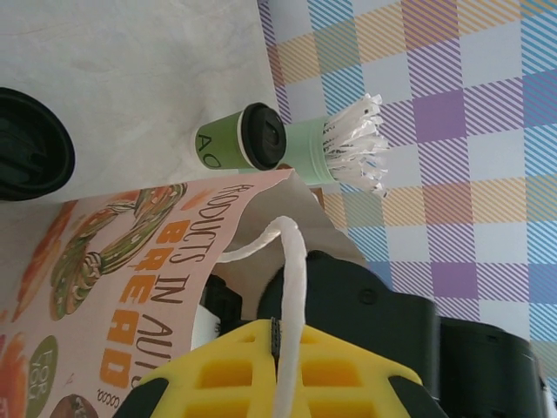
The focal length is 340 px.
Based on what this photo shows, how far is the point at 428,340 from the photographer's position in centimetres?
12.4

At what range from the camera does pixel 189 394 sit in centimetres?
5.9

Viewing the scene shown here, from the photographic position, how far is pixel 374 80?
2.245ft

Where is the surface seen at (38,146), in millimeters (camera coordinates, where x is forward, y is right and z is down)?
(299, -207, -56)

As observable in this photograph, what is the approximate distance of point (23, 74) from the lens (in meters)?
0.31

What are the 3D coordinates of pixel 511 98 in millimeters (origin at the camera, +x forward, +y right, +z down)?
(590, 415, -194)

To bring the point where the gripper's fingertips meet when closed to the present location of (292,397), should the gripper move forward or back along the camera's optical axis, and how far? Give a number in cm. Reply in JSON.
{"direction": "back", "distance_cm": 3.5}

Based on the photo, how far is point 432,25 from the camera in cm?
61.0

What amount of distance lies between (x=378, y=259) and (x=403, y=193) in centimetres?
17.4

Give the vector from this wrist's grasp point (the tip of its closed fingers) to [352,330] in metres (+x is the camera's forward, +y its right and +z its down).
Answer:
(0.037, 0.030, 0.011)

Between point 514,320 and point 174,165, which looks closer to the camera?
point 174,165

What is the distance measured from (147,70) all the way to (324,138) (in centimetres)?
25.6

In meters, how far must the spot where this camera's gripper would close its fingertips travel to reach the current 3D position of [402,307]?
0.06

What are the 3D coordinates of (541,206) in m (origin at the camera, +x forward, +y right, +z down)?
(0.620, 0.492, -0.006)

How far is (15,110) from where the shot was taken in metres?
0.28

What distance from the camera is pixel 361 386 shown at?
0.06 meters

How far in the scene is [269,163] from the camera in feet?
1.48

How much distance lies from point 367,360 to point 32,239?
33.9 centimetres

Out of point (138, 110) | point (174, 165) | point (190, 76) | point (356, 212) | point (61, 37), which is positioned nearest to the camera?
point (61, 37)

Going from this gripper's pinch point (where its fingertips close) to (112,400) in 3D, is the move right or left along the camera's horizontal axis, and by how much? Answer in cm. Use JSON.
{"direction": "left", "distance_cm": 6.6}

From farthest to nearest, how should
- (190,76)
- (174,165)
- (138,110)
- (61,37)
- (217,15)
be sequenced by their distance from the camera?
(217,15), (190,76), (174,165), (138,110), (61,37)

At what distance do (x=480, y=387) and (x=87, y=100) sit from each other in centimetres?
41.2

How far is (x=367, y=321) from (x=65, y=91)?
14.28 inches

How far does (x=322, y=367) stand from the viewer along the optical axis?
0.234ft

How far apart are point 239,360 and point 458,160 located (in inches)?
27.81

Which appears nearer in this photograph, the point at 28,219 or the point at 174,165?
the point at 28,219

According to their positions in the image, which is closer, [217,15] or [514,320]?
[217,15]
